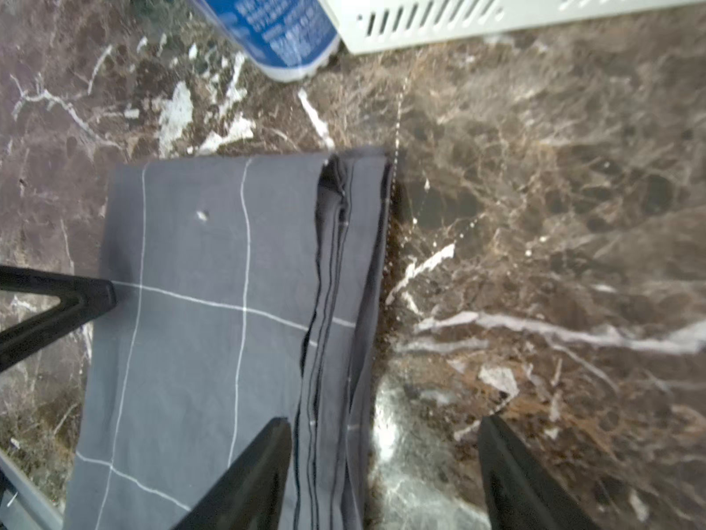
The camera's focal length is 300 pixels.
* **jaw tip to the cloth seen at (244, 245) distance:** 10.6 centimeters
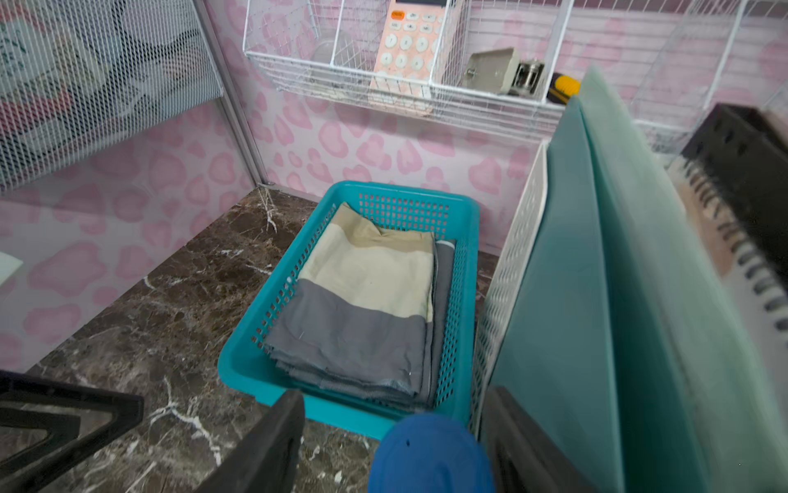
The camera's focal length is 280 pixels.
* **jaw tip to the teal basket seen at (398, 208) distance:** 43.1 centimeters
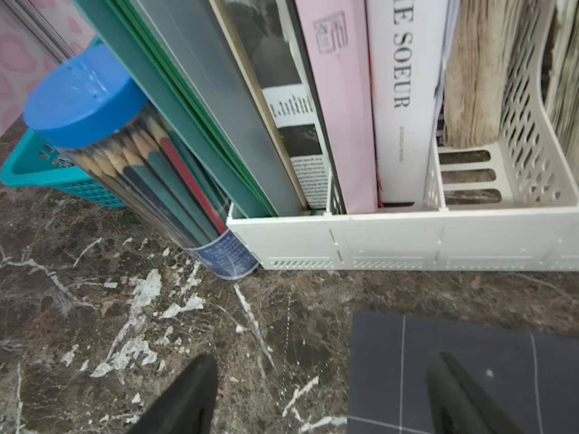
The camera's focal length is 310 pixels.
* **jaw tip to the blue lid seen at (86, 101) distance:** 16.4 centimeters
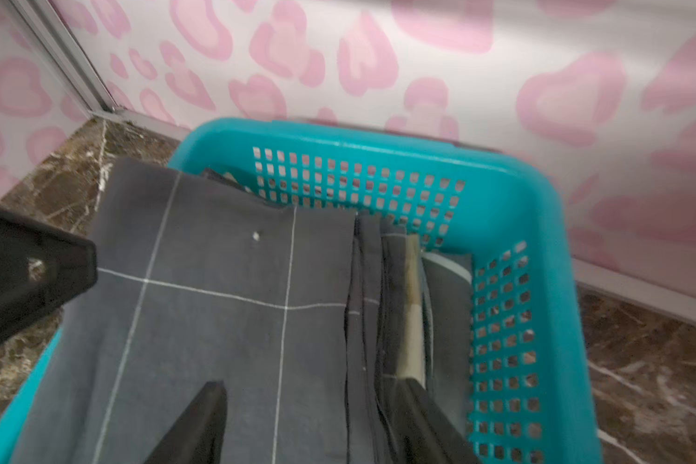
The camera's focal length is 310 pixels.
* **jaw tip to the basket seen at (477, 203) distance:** 19.3 centimeters
